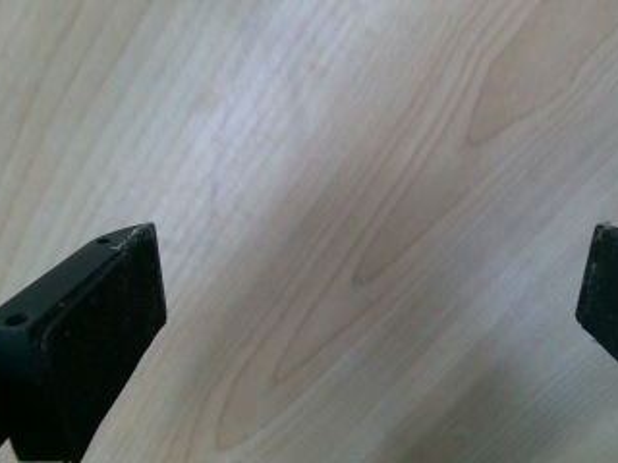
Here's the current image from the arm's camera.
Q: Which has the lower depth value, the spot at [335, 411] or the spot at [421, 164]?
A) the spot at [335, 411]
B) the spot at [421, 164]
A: B
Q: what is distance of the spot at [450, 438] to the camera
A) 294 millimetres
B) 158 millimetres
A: B
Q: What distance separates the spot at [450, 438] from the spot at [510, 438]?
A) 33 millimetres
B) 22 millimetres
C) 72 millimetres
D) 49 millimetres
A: B
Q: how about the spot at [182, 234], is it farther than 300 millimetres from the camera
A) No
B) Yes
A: A
